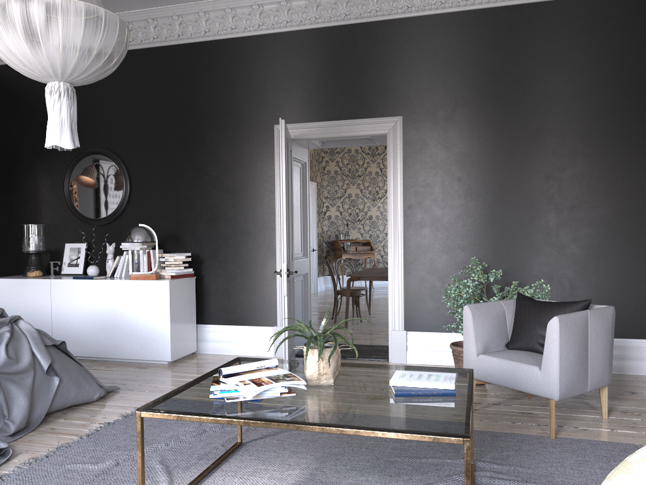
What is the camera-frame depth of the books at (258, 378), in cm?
266.0
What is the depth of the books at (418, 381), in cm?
278.2
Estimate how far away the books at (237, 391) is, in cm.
267.0
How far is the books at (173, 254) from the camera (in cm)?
618.1
